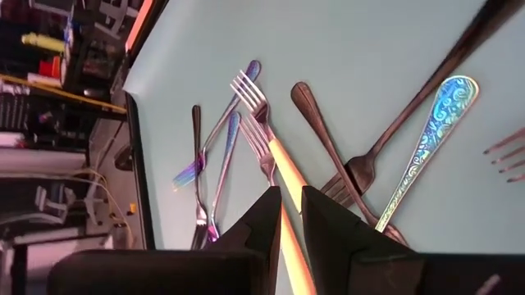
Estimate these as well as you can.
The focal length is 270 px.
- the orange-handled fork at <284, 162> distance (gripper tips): 13.2 centimeters.
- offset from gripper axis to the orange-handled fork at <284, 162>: 0.7 centimeters to the right, 3.8 centimeters down.
